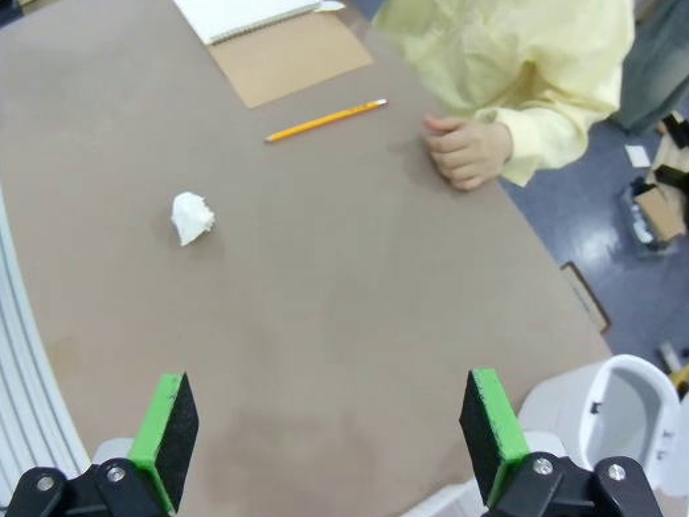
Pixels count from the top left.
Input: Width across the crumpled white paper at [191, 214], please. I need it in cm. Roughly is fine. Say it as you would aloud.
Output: four centimetres
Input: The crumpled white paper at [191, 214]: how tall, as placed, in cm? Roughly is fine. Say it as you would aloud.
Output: four centimetres
